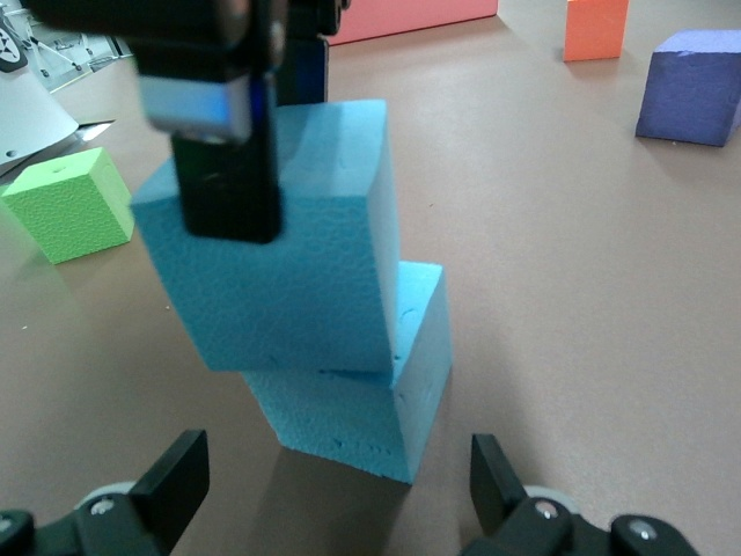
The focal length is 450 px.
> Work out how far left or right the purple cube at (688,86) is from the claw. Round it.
23 centimetres to the right
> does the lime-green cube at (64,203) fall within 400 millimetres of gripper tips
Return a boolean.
true
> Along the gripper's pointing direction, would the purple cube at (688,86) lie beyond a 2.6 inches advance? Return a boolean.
true
